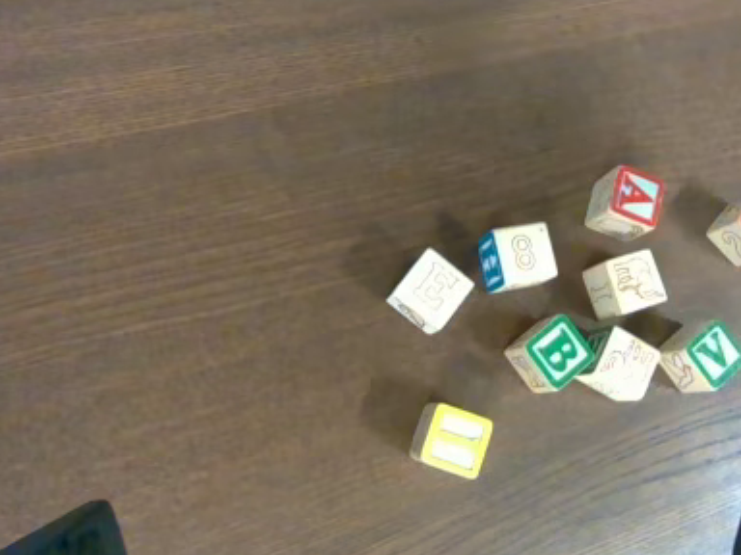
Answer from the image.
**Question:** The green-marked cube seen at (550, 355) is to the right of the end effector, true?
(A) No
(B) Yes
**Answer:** (B)

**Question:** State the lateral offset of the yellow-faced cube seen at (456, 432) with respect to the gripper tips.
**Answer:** 1.1 cm right

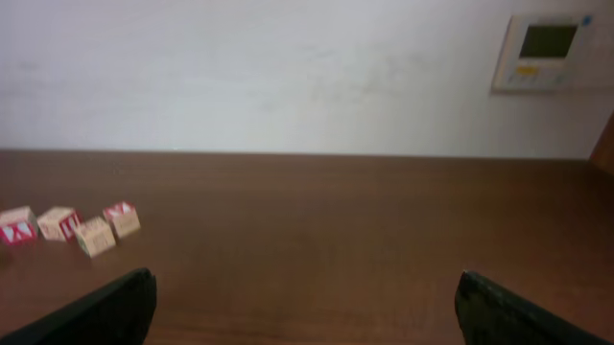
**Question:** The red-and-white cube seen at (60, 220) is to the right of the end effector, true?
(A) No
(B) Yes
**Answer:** (A)

